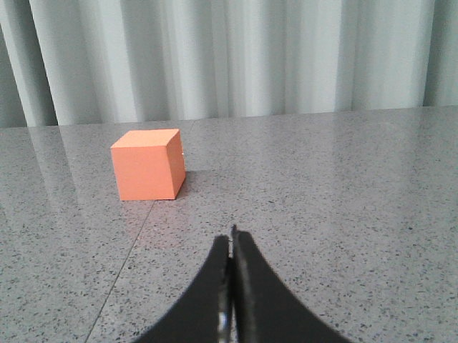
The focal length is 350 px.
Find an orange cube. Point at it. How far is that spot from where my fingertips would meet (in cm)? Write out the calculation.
Where the fingertips would meet: at (235, 259), depth ≈ 11.7 cm
Orange cube: at (147, 165), depth ≈ 36.9 cm
Ahead = object depth − fingertip depth = 36.9 − 11.7 = 25.2 cm
Right of the fingertips ≈ -8.6 cm
Down from the fingertips ≈ -3.0 cm
Straight-line distance = √(ahead² + right² + down²) = √(25.2² + (-8.6)² + (-3.0)²) = 26.8 cm
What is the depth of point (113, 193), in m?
0.406
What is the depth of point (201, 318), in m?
0.069
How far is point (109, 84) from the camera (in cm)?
69.9
